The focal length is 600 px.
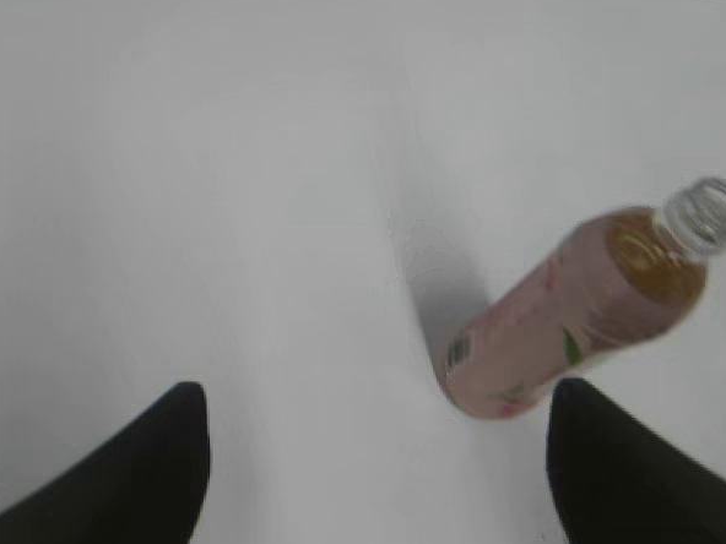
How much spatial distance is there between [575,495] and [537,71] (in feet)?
1.698

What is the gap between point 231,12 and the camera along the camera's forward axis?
18.85 inches

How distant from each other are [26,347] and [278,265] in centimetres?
14.5

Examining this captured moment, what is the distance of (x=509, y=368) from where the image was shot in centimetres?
32.5

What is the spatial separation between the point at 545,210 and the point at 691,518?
0.423 m

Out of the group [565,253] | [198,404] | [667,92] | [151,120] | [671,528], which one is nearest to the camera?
[671,528]

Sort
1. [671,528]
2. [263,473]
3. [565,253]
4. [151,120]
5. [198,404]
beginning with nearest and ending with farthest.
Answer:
[671,528] < [198,404] < [565,253] < [263,473] < [151,120]

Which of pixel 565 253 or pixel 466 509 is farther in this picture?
pixel 466 509

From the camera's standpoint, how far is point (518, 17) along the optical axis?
0.588 metres

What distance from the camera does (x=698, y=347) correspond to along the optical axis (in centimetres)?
45.4

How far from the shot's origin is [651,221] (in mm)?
258

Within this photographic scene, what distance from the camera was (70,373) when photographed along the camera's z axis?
32.4cm

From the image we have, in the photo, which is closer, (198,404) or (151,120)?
(198,404)

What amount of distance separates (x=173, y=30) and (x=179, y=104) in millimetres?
73

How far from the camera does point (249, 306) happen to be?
1.209 ft

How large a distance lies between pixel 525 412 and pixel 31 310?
0.287 m

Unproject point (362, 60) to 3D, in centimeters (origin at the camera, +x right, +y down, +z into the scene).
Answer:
(-0.1, -17.6, 49.7)

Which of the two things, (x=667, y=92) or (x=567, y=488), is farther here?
(x=667, y=92)

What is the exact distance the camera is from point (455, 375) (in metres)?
0.365

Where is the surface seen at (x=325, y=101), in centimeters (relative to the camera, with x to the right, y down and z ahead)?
(-2.9, -13.3, 46.4)

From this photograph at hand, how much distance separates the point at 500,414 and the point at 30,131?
0.339 meters

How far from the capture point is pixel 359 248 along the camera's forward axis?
1.347ft

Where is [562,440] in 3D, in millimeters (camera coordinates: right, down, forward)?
(37, 31, 113)
